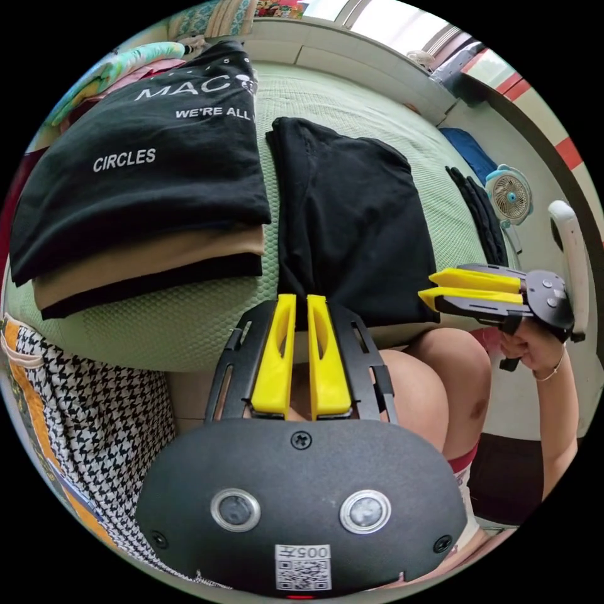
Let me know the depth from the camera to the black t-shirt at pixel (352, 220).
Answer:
245 millimeters.
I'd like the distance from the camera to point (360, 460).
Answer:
42 millimeters.
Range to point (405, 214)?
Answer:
283 millimeters.
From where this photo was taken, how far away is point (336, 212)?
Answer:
238 millimeters.
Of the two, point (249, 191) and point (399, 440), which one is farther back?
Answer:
Point (249, 191).
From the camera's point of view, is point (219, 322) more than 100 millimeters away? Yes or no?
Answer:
Yes.
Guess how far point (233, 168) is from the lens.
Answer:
145 millimeters.
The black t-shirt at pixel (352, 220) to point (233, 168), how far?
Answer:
181 millimeters.
